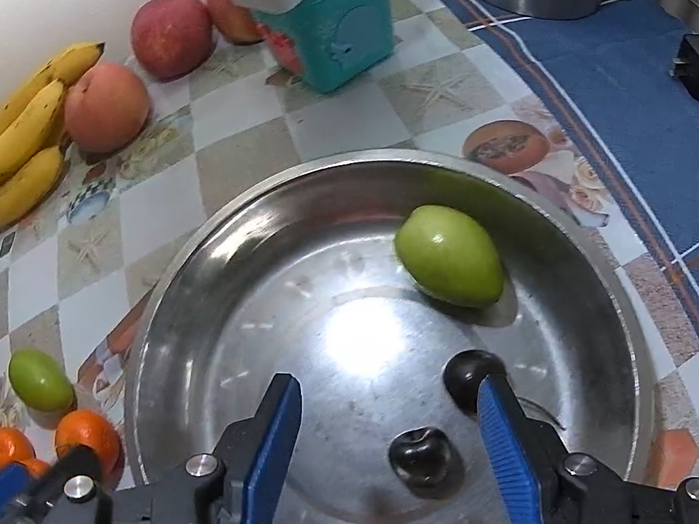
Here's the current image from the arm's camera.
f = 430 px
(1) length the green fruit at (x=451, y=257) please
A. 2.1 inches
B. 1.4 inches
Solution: A.
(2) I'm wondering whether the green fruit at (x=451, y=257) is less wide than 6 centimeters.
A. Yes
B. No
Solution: A.
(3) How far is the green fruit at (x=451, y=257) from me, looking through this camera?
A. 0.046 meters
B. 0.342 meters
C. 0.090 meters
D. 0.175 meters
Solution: D.
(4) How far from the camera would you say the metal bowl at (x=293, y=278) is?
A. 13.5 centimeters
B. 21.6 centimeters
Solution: B.
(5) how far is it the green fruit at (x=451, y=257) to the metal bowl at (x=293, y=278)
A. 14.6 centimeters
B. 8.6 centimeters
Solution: B.
